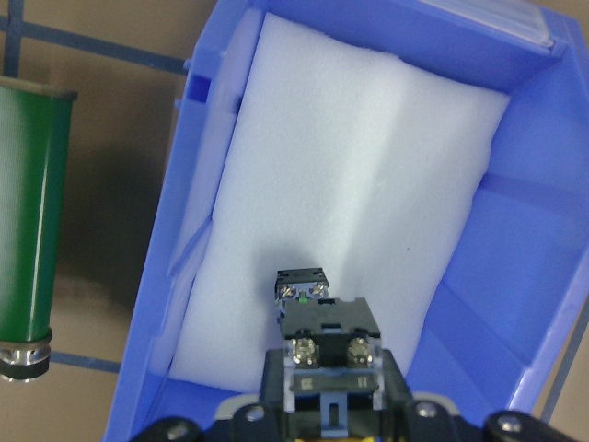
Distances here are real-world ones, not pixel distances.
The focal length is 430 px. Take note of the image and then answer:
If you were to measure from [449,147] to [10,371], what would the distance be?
320mm

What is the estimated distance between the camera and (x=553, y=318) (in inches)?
8.46

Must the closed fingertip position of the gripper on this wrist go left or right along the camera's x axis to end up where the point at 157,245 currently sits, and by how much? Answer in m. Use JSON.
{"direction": "left", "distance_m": 0.071}

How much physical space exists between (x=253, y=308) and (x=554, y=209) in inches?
7.89

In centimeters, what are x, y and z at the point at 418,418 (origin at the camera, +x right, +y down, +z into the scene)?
(3.0, 4.9, 10.6)

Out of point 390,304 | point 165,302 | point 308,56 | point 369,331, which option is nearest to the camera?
point 369,331

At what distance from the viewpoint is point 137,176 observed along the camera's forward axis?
0.314 m

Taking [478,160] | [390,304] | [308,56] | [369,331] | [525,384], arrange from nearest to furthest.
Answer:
[369,331] → [525,384] → [308,56] → [478,160] → [390,304]

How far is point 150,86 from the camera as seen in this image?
301 mm

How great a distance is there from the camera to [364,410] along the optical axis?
11.5cm

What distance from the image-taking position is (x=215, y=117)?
0.198 meters

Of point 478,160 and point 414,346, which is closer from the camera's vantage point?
point 478,160

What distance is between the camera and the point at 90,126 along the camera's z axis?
11.99 inches

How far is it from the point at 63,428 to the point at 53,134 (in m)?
0.257

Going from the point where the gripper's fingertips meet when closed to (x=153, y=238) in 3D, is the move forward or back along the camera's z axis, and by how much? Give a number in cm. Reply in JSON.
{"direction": "forward", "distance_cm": 2.4}

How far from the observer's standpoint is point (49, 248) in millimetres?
260

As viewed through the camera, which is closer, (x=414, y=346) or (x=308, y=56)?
(x=308, y=56)

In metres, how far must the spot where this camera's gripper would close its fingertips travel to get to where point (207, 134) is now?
0.110

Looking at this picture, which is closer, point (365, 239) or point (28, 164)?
point (28, 164)

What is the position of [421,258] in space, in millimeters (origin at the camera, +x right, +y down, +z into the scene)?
(90, 27, 310)

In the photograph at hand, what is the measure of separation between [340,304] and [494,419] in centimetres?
6.1

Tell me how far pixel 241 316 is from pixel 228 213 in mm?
77

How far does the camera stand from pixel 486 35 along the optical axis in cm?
24.3

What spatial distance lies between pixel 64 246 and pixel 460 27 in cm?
30.8

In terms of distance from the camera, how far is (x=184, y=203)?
0.182 meters

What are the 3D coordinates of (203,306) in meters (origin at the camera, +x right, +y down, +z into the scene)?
(-0.066, 0.061, 0.307)

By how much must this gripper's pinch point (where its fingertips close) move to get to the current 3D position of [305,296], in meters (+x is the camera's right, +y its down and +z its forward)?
(-0.006, -0.009, 0.116)
